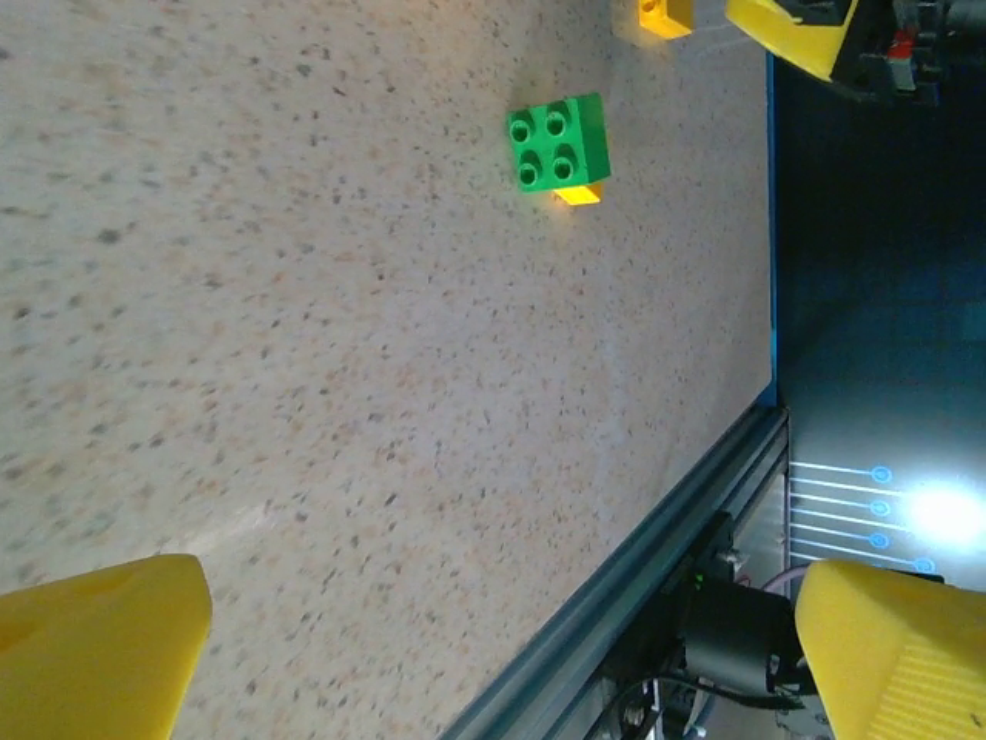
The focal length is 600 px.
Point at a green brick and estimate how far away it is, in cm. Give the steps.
Position in the image: (556, 137)
Opposite edges: (513, 150), (604, 137)
Size in the image = sqrt((604 - 513)**2 + (150 - 137)**2) = 92 px
Real size ~ 3.6 cm
Depth = focal length * real size / size in the image = 600 * 3.6 / 92 = 23.5 cm
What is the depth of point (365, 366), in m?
0.186
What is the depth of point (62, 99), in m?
0.121
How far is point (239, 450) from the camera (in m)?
0.155
